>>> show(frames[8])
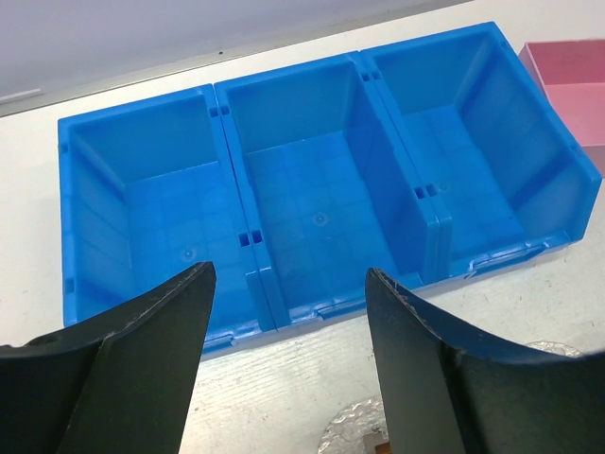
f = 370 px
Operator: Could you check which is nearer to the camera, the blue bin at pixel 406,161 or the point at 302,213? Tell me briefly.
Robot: The blue bin at pixel 406,161 is closer.
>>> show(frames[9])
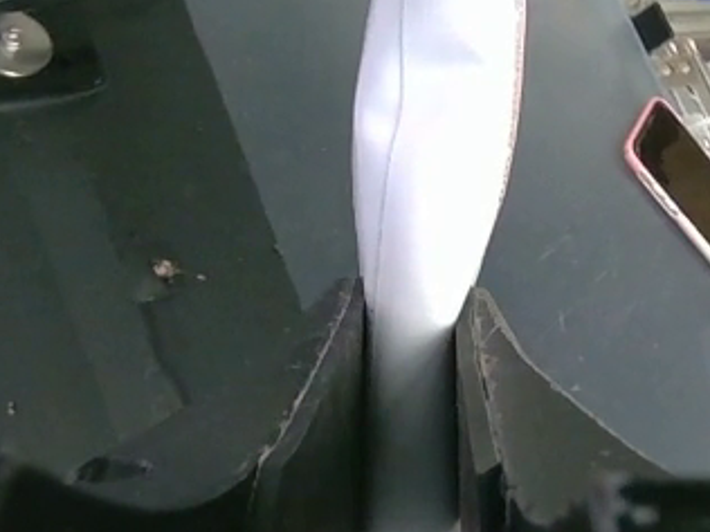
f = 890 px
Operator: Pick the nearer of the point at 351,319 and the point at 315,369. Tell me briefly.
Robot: The point at 315,369 is nearer.
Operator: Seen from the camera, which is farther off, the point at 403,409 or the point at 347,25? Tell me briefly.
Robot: The point at 347,25 is further.
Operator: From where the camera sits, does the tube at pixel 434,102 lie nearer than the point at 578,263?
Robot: Yes
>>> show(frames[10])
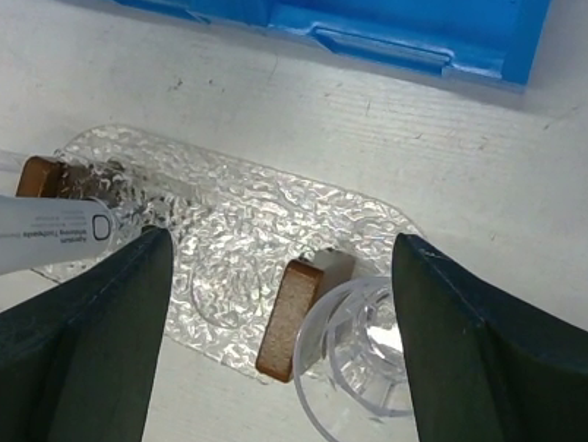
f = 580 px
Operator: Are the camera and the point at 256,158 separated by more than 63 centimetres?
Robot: No
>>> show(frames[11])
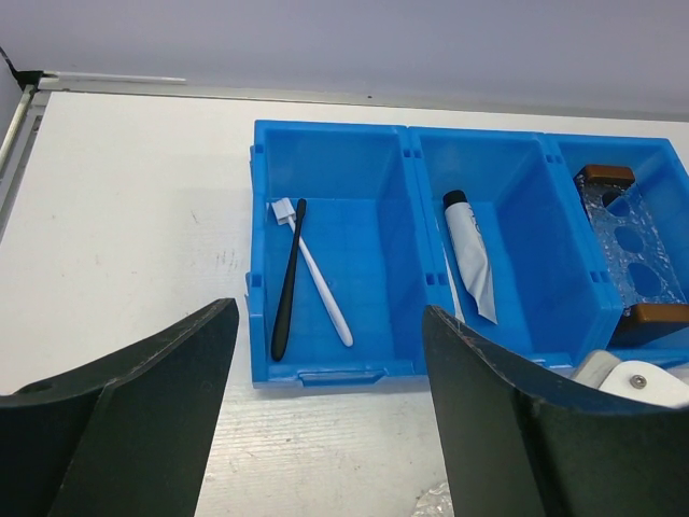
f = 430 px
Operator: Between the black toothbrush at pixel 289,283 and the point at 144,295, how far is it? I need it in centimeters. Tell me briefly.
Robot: Around 14.5 centimetres.
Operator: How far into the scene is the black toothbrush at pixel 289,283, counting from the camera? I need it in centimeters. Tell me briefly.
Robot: About 42.8 centimetres.
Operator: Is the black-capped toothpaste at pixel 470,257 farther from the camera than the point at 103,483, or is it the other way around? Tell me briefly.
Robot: The black-capped toothpaste at pixel 470,257, it's more distant.
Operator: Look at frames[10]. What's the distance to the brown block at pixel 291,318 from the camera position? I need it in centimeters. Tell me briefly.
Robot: The camera is 28.8 centimetres from the brown block at pixel 291,318.
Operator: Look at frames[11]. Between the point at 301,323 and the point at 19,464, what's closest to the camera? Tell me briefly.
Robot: Looks like the point at 19,464.
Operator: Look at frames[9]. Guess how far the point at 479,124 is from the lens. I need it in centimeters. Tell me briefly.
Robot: The camera is 12.5 centimetres from the point at 479,124.
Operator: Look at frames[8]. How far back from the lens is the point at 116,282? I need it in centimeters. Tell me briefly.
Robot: It's roughly 35.9 centimetres from the lens.
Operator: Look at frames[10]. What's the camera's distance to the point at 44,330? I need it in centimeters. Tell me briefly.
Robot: I'd estimate 8.3 centimetres.
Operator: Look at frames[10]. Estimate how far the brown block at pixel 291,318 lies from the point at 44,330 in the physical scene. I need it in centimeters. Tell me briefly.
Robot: About 21.0 centimetres apart.
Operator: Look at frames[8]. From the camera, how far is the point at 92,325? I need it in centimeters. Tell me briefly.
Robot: I'd estimate 8.4 centimetres.
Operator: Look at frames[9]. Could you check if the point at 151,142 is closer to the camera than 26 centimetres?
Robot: No
